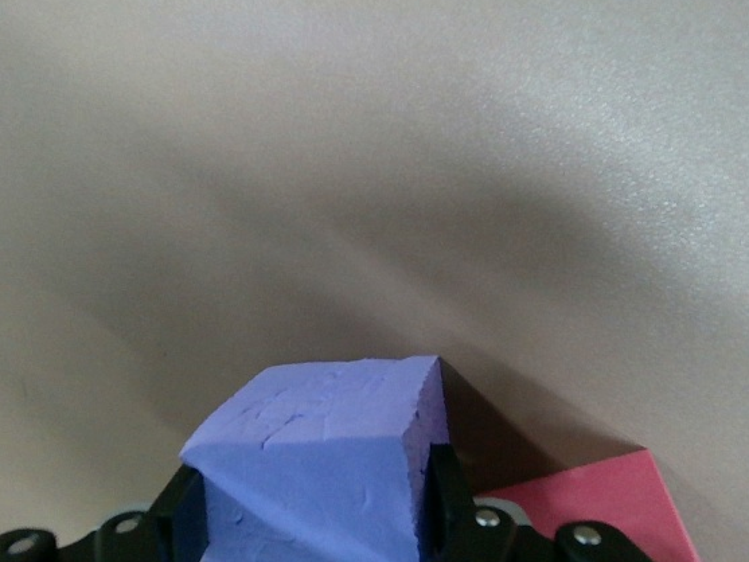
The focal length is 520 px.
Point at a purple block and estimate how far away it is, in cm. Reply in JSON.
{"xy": [311, 460], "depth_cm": 12.2}
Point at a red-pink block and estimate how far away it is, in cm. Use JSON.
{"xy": [619, 491], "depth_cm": 14.4}
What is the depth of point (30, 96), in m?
0.201
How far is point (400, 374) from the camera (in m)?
0.157
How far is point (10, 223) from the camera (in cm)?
21.6
